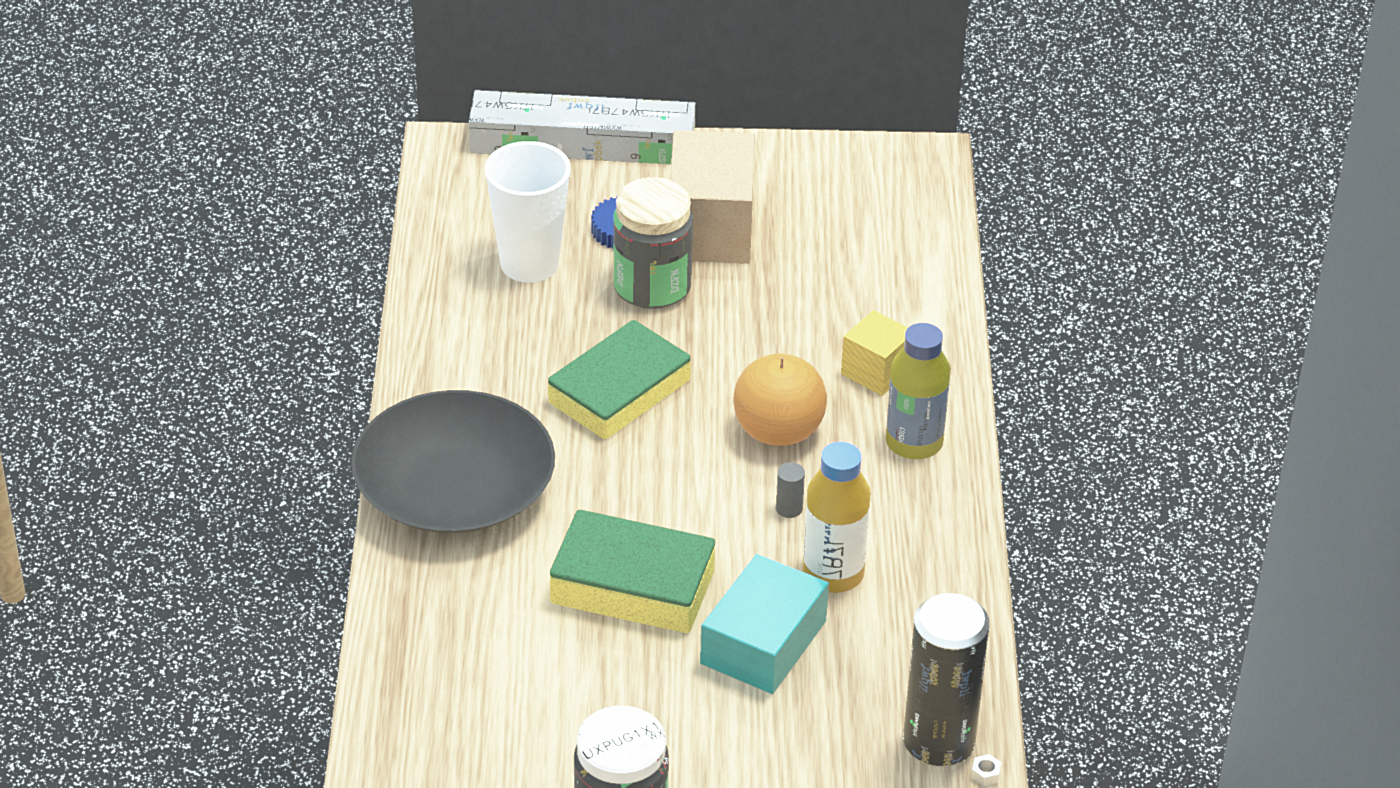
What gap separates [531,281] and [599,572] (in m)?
0.382

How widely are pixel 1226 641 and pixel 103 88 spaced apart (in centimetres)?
174.2

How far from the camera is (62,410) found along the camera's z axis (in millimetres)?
3891

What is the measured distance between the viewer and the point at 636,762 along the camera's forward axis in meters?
2.155

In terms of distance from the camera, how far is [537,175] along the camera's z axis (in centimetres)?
268.6

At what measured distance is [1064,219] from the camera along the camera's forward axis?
4201 millimetres

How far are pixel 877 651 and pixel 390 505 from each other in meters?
0.399

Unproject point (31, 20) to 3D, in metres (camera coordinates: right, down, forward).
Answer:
(-0.941, -0.526, 4.479)

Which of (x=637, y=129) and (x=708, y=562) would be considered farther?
(x=637, y=129)

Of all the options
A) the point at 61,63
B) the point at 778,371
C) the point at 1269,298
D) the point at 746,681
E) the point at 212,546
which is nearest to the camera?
the point at 746,681

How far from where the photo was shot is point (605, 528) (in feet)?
7.980

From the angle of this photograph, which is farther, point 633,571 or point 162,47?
point 162,47

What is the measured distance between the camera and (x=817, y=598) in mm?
2372

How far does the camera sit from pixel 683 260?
8.684 ft

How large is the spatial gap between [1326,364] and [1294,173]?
1.379 meters

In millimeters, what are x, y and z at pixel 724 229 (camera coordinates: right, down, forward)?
(21, -139, 2695)

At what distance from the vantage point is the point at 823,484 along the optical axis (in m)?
2.377
